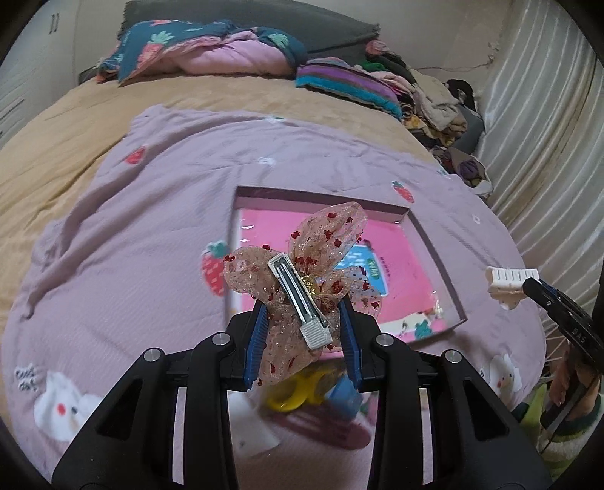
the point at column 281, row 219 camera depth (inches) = 13
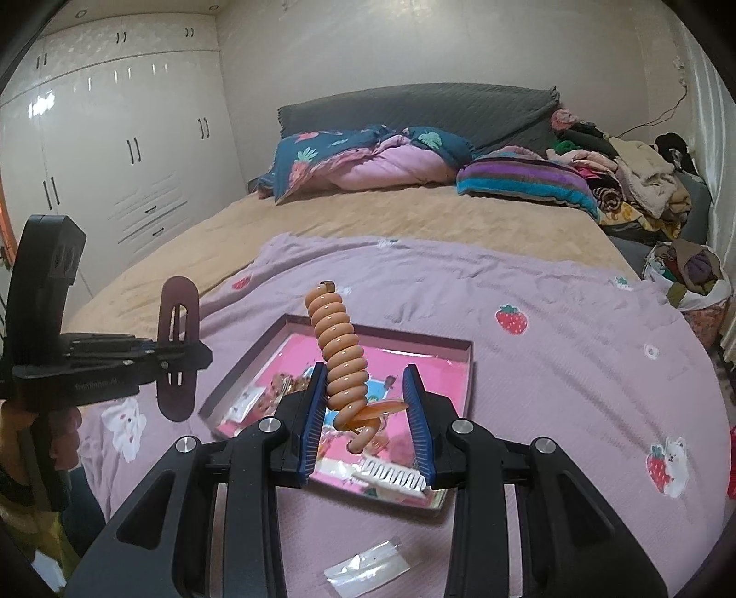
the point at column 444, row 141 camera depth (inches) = 43
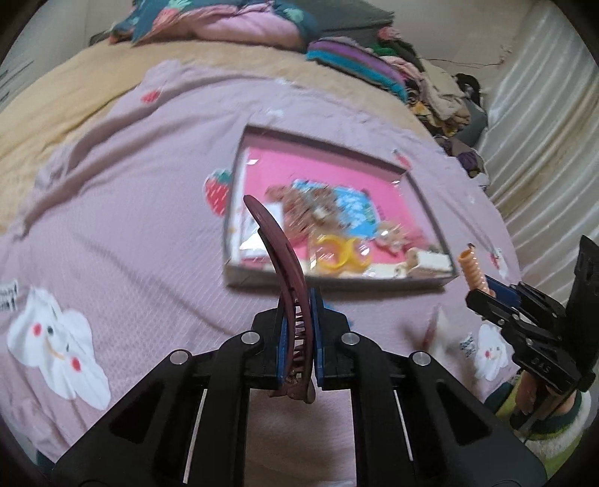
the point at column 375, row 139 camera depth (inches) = 19
